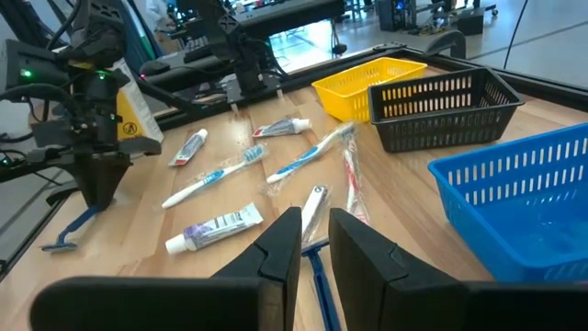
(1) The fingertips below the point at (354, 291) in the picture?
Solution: No.
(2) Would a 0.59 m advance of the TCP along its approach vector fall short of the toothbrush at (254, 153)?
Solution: No
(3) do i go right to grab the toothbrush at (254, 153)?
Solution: No
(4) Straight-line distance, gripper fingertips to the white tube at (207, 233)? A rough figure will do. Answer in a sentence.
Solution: The Euclidean distance from the gripper fingertips to the white tube at (207, 233) is 9 in.
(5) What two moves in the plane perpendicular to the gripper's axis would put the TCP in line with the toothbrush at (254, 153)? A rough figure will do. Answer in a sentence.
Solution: The sideways and vertical offset from the gripper's axis to the toothbrush at (254, 153) is 3 in to the left and 3 in down.
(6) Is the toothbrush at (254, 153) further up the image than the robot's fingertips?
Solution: Yes.
